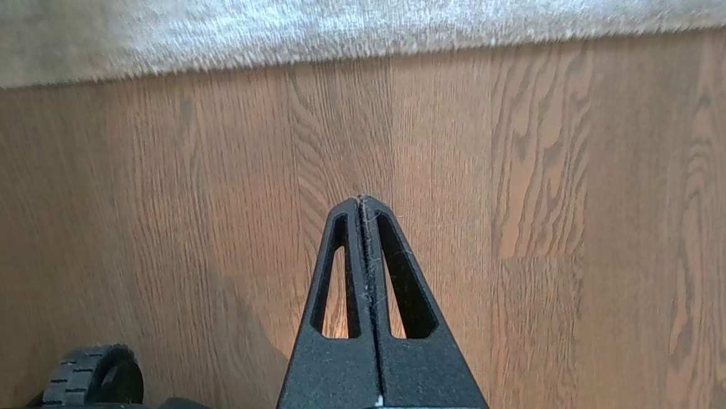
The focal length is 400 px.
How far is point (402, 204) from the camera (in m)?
0.523
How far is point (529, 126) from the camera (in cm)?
49.9
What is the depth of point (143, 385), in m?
0.590
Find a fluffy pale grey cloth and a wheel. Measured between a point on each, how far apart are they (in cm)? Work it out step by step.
Fluffy pale grey cloth: at (1, 42), depth ≈ 49.1 cm
Wheel: at (96, 376), depth ≈ 48.1 cm
Offset across the image ≈ 42.4 cm
Depth offset = 49.1 - 48.1 = 1.0 cm
Distance = √(offset across the image² + depth offset²) = √(42.4² + 1.0²) = 42.4 cm
